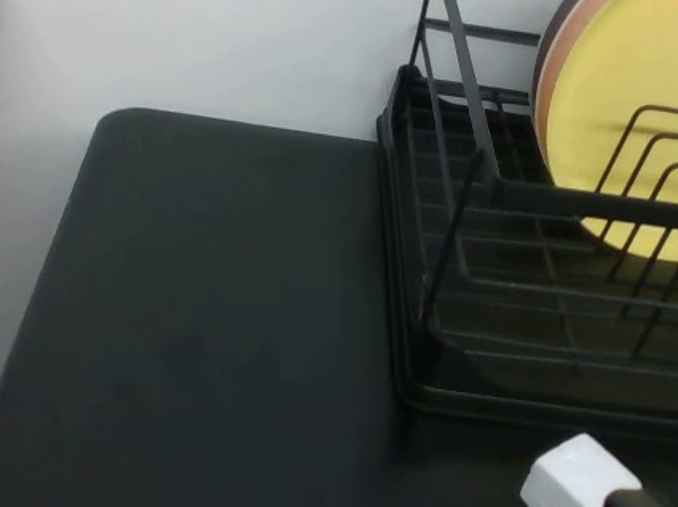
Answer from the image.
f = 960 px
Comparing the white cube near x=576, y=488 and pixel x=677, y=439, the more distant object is pixel x=677, y=439.
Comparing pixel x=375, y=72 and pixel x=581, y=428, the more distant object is pixel x=375, y=72.
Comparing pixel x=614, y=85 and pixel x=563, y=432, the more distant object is pixel x=614, y=85.
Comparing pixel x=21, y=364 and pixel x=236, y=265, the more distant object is pixel x=236, y=265.
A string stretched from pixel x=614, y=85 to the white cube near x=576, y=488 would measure 26 cm.
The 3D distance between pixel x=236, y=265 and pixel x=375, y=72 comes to 22 cm.
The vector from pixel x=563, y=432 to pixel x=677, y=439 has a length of 6 cm.
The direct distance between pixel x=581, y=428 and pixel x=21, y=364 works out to 28 cm.
